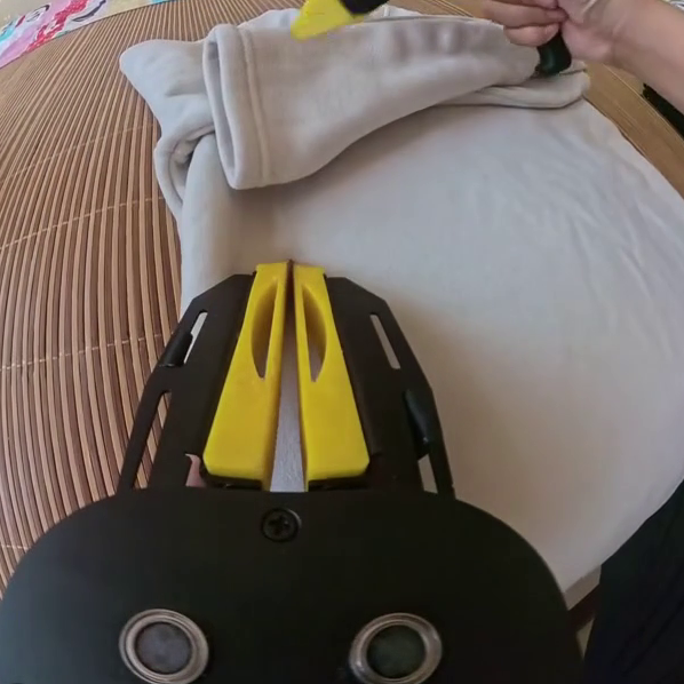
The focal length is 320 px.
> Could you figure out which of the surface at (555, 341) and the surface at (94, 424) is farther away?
surface at (555, 341)
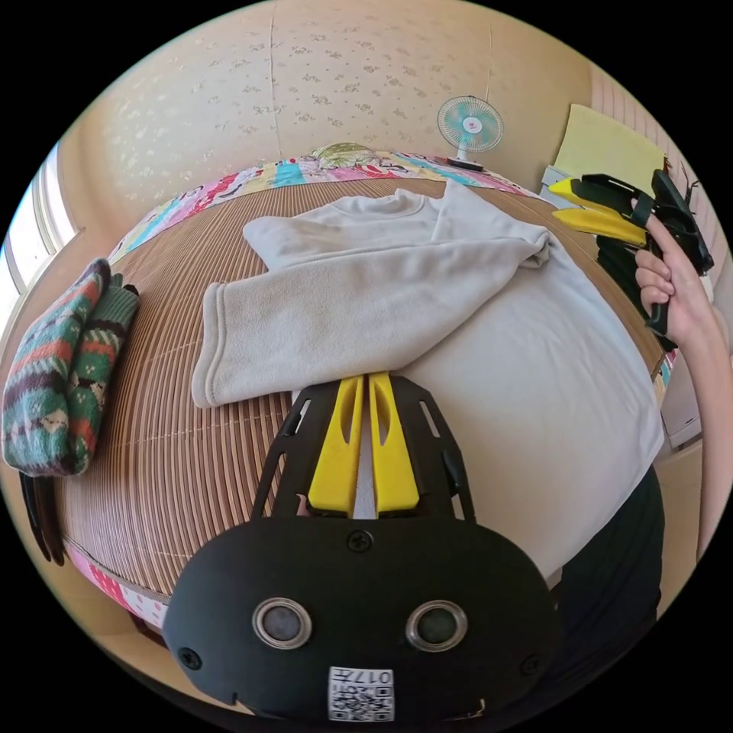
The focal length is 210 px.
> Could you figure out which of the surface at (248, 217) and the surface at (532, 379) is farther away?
surface at (248, 217)
